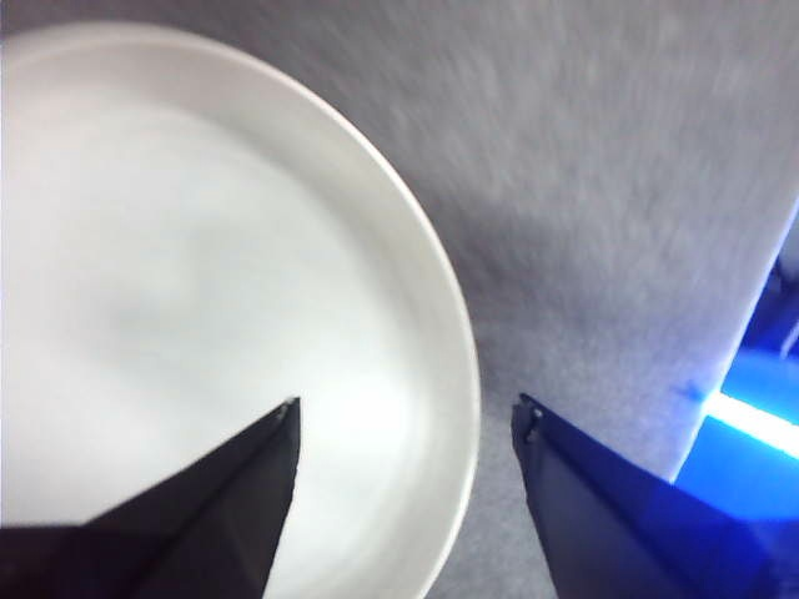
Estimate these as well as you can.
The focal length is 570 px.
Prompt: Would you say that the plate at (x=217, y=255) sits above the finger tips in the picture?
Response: yes

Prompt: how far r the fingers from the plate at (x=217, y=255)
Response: 98mm

